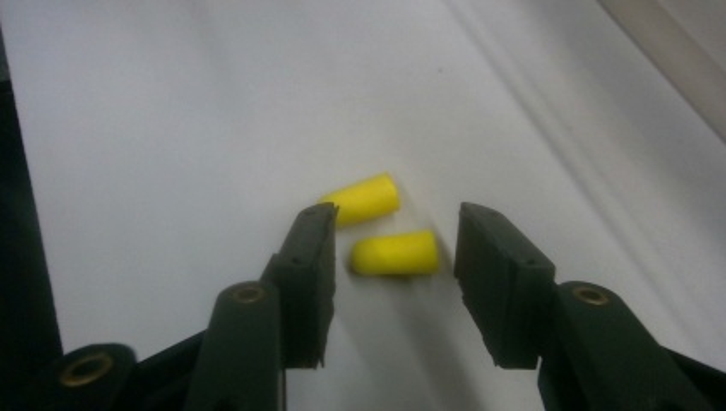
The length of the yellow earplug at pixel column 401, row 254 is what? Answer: 2.5 centimetres
